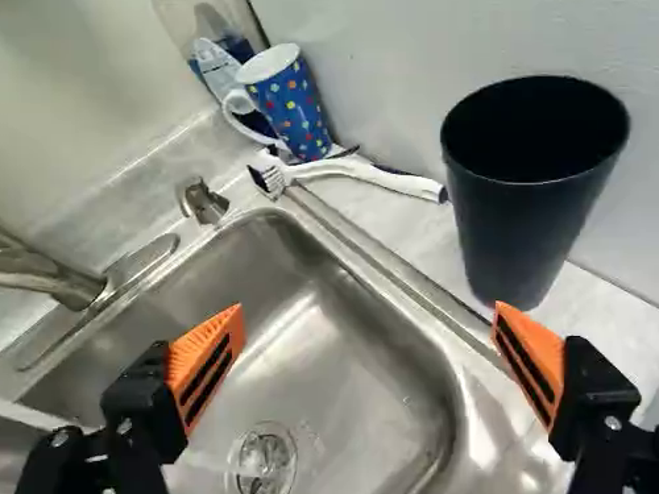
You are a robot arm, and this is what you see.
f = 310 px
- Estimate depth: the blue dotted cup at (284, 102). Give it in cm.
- Roughly 40.2 centimetres from the viewpoint.
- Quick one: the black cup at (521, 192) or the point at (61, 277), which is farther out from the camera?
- The point at (61, 277) sits farther back.
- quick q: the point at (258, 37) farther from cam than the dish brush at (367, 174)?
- yes
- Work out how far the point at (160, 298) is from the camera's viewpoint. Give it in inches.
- About 18.7 inches.
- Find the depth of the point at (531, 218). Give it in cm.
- About 14.8 centimetres from the camera.
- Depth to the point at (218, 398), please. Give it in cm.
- Somewhere near 54.1 centimetres.
